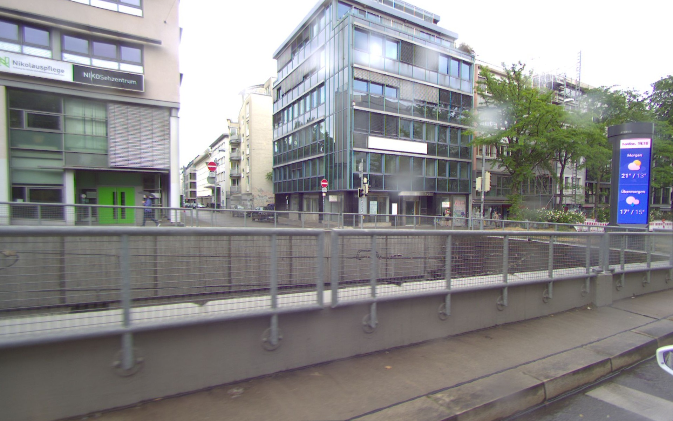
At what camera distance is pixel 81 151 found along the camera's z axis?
18.5 m

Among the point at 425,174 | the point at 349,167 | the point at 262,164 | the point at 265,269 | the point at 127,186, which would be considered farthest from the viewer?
the point at 262,164

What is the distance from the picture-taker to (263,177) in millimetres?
53427

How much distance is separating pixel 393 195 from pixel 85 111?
21.8 metres

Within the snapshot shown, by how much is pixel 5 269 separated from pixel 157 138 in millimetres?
13600

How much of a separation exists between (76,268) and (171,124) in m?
13.6

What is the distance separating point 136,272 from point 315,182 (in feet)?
56.3

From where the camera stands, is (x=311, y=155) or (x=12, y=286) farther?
(x=311, y=155)

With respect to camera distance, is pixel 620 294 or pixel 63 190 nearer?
pixel 620 294

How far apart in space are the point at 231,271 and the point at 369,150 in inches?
770

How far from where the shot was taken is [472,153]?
34674 millimetres

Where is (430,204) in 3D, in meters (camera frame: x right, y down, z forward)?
(8.57, -0.74, 32.27)

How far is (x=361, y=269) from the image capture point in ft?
42.2

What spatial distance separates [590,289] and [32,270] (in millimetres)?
11507

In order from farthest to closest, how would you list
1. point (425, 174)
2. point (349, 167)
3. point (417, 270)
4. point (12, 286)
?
point (425, 174)
point (349, 167)
point (417, 270)
point (12, 286)

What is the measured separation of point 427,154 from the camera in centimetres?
3108

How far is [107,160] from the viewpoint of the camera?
18941 mm

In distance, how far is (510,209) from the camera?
30.5 meters

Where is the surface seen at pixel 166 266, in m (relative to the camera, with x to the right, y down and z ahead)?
(-4.77, 1.43, 9.53)

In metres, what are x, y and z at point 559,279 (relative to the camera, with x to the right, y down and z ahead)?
(3.16, 0.91, 4.95)

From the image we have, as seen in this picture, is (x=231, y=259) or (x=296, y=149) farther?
(x=296, y=149)

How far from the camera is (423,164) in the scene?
31.0 m

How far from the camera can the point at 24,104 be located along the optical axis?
2011 cm
